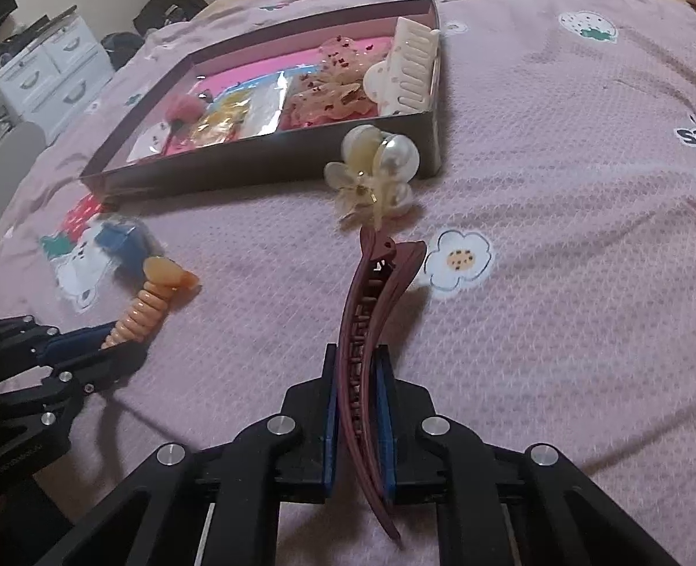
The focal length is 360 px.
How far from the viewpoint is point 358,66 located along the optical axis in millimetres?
208

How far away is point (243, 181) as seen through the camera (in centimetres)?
21.2

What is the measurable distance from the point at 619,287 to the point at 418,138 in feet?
0.380

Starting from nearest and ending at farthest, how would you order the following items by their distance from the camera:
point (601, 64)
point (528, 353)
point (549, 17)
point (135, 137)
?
point (528, 353)
point (601, 64)
point (549, 17)
point (135, 137)

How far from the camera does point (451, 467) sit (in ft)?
0.207

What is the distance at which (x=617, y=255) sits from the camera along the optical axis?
0.388 feet

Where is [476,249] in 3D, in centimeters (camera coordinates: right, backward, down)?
(5.5, -14.5, -1.4)

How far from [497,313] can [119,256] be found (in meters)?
0.202

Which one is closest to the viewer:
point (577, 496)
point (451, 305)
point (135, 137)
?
point (577, 496)

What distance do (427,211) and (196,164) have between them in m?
0.147

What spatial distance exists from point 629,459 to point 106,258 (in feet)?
1.048

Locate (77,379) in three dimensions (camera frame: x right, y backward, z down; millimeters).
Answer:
(-129, -129, 47)

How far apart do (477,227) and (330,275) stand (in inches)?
2.76

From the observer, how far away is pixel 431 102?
15.5cm

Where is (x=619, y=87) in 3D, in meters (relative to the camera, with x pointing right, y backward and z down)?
(0.194, -0.168, -0.137)

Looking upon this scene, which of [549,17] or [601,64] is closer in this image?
[601,64]

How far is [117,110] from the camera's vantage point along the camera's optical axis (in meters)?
0.405

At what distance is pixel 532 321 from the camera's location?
0.119 m

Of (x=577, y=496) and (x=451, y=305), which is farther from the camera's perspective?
(x=451, y=305)

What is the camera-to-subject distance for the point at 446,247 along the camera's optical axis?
0.151 metres

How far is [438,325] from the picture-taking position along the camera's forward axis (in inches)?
5.19

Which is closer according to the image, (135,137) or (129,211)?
(129,211)

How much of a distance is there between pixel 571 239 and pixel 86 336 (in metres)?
0.246
